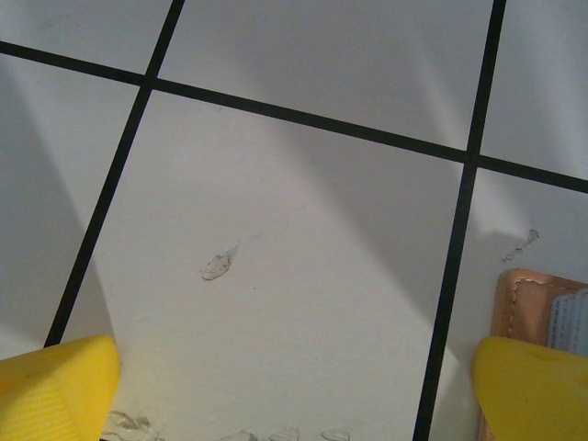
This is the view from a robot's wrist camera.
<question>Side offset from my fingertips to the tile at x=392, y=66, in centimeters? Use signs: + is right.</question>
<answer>+2.9</answer>
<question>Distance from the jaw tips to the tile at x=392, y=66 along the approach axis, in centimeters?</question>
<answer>5.2</answer>
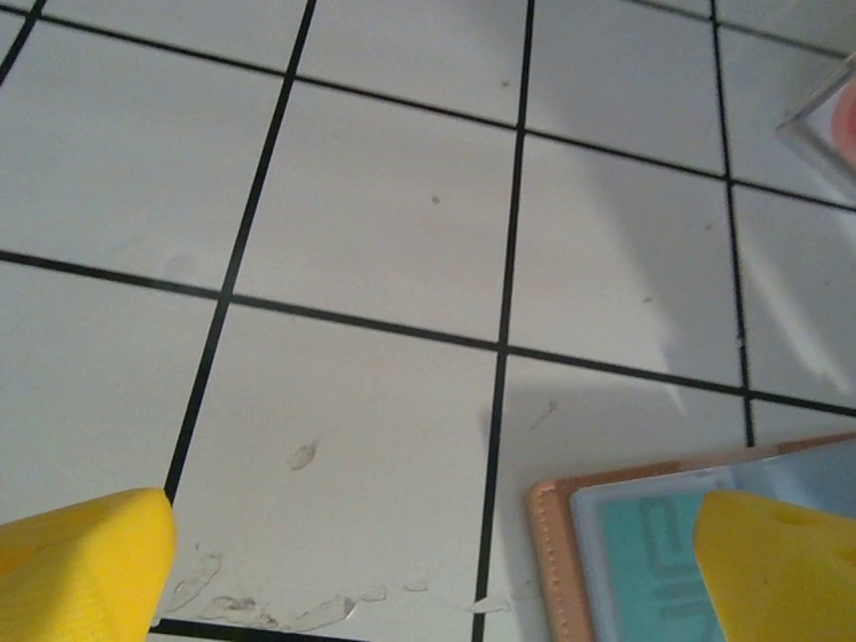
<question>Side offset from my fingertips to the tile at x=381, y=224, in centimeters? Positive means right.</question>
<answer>-1.9</answer>
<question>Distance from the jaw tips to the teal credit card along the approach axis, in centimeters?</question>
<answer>4.5</answer>
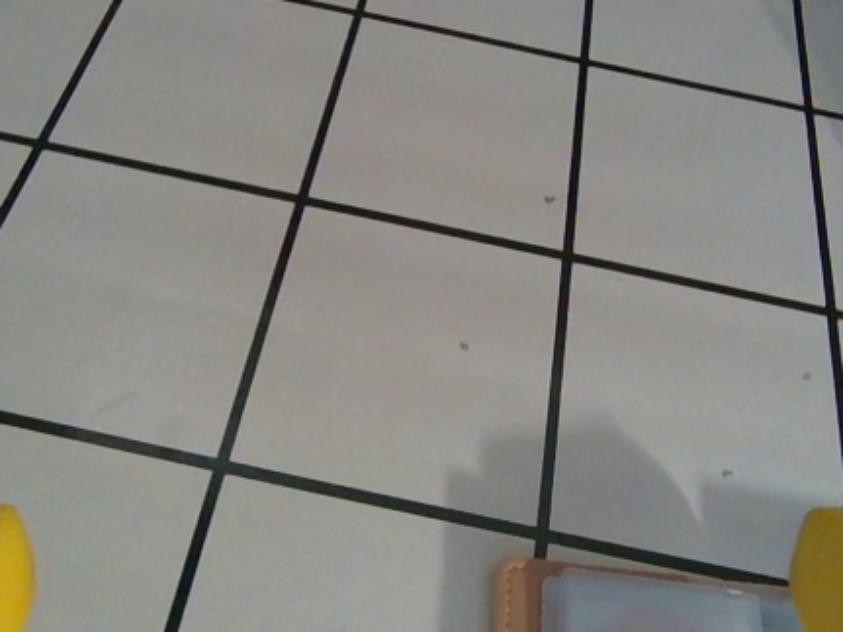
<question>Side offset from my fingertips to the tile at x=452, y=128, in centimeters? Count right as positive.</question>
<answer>+1.8</answer>
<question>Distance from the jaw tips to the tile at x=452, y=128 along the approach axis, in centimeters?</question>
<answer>23.2</answer>
